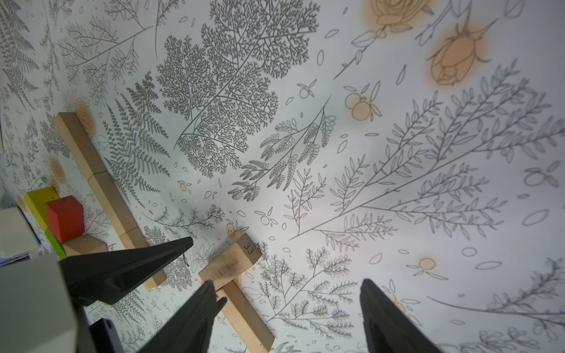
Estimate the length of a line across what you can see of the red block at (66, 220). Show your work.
Physical size ≈ 6.4 cm
Endpoints: (61, 198), (71, 239)
Size in pixels = √((71 - 61)² + (239 - 198)²) = 42 px
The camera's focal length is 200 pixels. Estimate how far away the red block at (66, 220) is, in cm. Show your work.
Distance from the camera = focal length × physical size / size in pixels = 200 × 6.4 / 42 = 30.5 cm
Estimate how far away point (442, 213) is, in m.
0.114
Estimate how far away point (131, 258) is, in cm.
16.6
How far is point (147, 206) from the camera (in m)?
0.235
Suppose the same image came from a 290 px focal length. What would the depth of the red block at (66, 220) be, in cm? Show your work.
Distance from the camera = focal length × physical size / size in pixels = 290 × 6.4 / 42 = 44.2 cm
